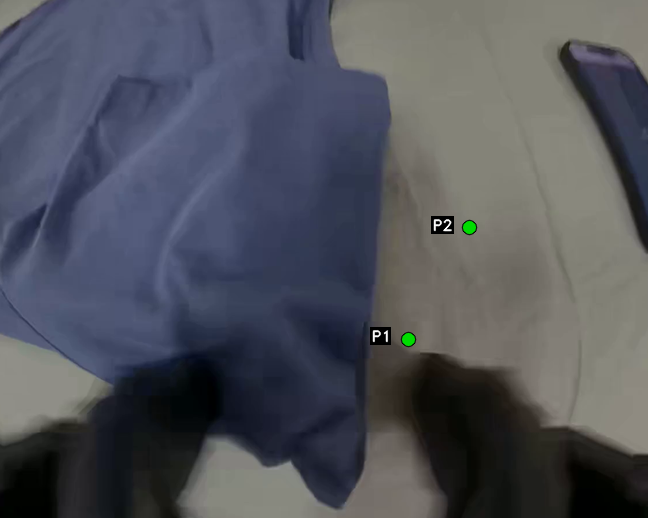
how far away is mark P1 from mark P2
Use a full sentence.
The segment joining mark P2 and mark P1 has a length of 0.053 m.
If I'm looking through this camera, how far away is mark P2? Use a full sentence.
Mark P2 is at a depth of 0.129 m.
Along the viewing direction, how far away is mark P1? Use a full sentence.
From the viewpoint of this photo, mark P1 is 0.121 m away.
